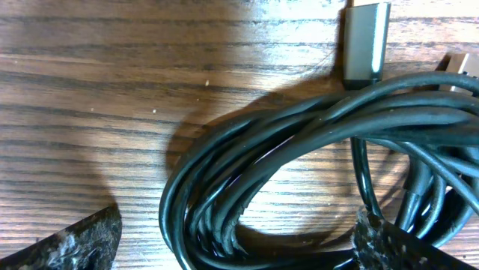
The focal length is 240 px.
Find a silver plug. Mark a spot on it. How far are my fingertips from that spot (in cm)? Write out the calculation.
Where the fingertips would meet: at (238, 221), depth ≈ 9.5 cm
Silver plug: at (365, 41), depth ≈ 7.0 cm
Ahead = object depth − fingertip depth = 7.0 − 9.5 = -2.5 cm
Right of the fingertips ≈ 3.7 cm
Down from the fingertips ≈ -6.1 cm
Distance = √(ahead² + right² + down²) = √((-2.5)² + 3.7² + (-6.1)²) = 7.6 cm
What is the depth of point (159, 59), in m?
0.07
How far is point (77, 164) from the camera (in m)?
0.08
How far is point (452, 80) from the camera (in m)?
0.07
